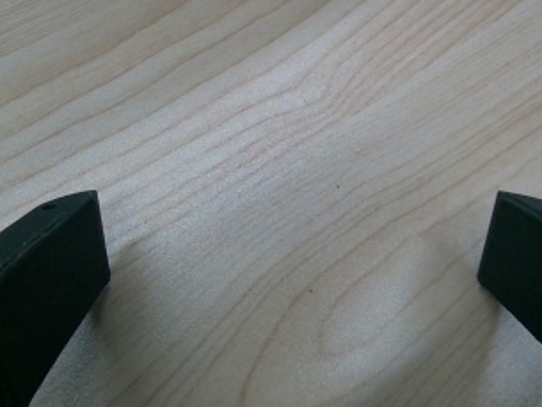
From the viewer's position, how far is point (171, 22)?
0.139 m

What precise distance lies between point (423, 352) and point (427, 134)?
65 mm

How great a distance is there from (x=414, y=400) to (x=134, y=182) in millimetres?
92

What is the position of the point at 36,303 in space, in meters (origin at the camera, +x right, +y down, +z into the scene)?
(-0.039, 0.017, 0.063)

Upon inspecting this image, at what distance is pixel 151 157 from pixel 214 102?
2.7cm

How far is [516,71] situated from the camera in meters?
0.132

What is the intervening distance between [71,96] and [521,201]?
0.129m

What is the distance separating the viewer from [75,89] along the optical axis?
12.5 centimetres

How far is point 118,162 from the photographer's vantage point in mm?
114

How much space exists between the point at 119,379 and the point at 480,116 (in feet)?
0.422

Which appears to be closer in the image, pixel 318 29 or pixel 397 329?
pixel 397 329

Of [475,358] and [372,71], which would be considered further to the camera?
[372,71]

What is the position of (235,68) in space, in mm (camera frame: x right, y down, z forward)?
(-12, -46, 130)

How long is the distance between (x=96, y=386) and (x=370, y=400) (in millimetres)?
64

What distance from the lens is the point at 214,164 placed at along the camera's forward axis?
0.376ft

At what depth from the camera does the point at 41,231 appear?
2.58 inches

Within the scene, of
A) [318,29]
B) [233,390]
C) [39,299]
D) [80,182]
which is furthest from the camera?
[318,29]

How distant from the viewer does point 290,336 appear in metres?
0.095

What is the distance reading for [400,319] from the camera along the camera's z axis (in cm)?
9.7

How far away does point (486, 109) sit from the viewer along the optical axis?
0.126 m

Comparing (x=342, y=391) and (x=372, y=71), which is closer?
(x=342, y=391)

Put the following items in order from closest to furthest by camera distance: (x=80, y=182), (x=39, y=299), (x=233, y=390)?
(x=39, y=299), (x=233, y=390), (x=80, y=182)

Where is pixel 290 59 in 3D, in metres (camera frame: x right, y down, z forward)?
(0.007, -0.049, 0.132)
